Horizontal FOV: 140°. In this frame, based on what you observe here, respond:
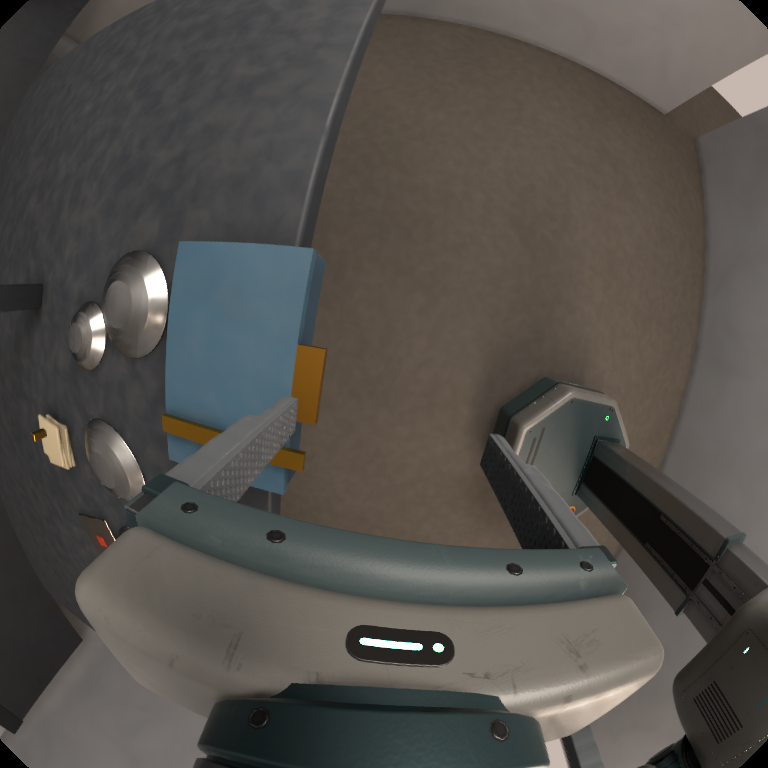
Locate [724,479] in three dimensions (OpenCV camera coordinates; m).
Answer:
(1.595, 0.447, 0.799)

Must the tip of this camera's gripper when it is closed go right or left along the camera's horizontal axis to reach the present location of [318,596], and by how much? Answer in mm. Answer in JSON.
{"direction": "left", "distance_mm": 17}

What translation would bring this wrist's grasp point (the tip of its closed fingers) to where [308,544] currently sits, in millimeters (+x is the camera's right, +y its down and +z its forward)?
(-22, 4, -141)

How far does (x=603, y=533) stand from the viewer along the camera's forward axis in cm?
137.2

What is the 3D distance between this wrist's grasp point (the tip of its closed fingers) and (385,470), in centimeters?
115.3

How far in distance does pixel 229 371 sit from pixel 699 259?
2.144 m

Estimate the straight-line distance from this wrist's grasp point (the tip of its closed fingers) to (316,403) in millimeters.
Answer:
119

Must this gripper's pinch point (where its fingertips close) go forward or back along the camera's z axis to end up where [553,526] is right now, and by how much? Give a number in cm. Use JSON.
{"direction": "back", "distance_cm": 10.3}

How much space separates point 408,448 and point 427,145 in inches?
49.62

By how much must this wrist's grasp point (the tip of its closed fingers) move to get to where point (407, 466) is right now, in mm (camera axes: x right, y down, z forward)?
(94, 316, 1095)

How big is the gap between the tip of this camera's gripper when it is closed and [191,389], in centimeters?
23.9

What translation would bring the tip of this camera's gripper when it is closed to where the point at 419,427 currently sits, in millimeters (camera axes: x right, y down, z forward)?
(139, 143, 1056)

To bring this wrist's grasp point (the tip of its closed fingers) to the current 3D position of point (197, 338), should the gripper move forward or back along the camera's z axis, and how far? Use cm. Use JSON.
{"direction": "forward", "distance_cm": 8.5}

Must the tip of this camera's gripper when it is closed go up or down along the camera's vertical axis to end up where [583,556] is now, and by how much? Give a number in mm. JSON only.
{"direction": "down", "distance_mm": 17}

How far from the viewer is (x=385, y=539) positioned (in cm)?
7.2

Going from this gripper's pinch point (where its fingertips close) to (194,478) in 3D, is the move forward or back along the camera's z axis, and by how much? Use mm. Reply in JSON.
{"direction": "back", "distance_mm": 114}

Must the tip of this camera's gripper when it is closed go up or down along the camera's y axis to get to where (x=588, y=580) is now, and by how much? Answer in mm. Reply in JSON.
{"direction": "down", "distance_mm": 19}

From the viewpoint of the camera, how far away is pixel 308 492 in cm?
134.9

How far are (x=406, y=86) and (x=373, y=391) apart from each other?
1369mm

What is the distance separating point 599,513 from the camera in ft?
2.771
